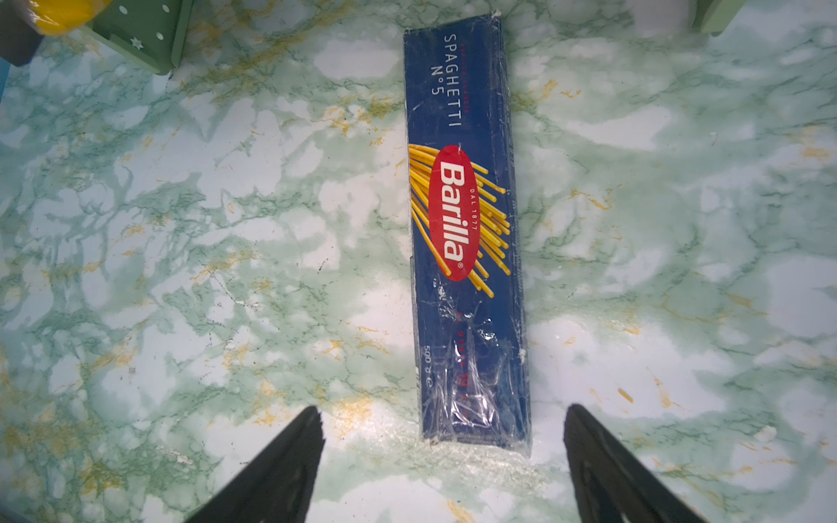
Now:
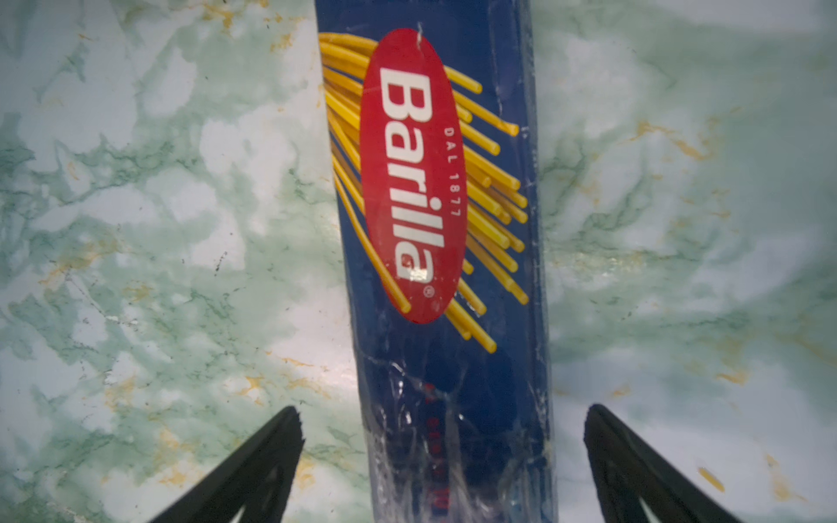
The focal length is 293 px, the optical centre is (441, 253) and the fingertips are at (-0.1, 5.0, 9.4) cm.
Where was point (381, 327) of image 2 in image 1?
[434, 285]
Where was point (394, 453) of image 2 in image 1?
[438, 353]
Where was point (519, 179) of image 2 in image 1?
[506, 213]
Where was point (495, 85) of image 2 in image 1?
[494, 170]
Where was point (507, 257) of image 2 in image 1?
[499, 251]
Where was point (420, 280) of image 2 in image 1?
[456, 259]
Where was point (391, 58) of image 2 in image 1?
[445, 157]
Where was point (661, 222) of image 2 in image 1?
[586, 242]
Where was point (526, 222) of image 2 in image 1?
[509, 234]
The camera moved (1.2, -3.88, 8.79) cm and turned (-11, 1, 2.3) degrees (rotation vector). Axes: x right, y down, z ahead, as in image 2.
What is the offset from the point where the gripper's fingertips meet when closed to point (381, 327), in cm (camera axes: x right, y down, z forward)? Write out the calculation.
In image 1: (434, 285)
Lens distortion: small
With the camera's turn undone = (434, 285) rotated by (11, -1, -2.3) degrees = (429, 229)
Parallax in y = 229 − 327 = -98 px
Pixels from centre = 229 − 253 = -24 px
Depth = (focal length × move down − pixels from centre × move ahead) ÷ parallax = (293 × (-3.88) − (-24) × 8.79) ÷ (-98) = (-1136.84 − (-210.96)) ÷ (-98) = -925.88 ÷ (-98) = 9.4 cm
Right of the camera = (x − centre x) × depth ÷ focal length = (381 − 441) × 9.4 ÷ 293 = -1.9 cm
Down from the camera = (y − centre y) × depth ÷ focal length = (327 − 253) × 9.4 ÷ 293 = 2.4 cm
Offset = (right, down, depth) − fingertips = (-1.9, 2.4, 9.4) − (-0.1, 5.0, 9.4) = (-1.8, -2.6, 0.0) cm
If I closed now, would that point be between the fingertips? no
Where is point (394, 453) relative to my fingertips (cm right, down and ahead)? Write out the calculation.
In image 1: (438, 353)
Lens distortion: small
With the camera's turn undone = (438, 353) rotated by (11, -1, -2.3) degrees = (436, 294)
Parallax in y = 294 − 453 = -159 px
Pixels from centre = 294 − 253 = 41 px
Depth = (focal length × move down − pixels from centre × move ahead) ÷ parallax = (293 × (-3.88) − 41 × 8.79) ÷ (-159) = (-1136.84 − 360.39) ÷ (-159) = -1497.23 ÷ (-159) = 9.4 cm
Right of the camera ≈ -1.5 cm
Down from the camera ≈ 6.1 cm
Offset = (right, down, depth) − fingertips = (-1.5, 6.1, 9.4) − (-0.1, 5.0, 9.4) = (-1.4, 1.1, 0.0) cm
If I closed now, would that point be between the fingertips? yes
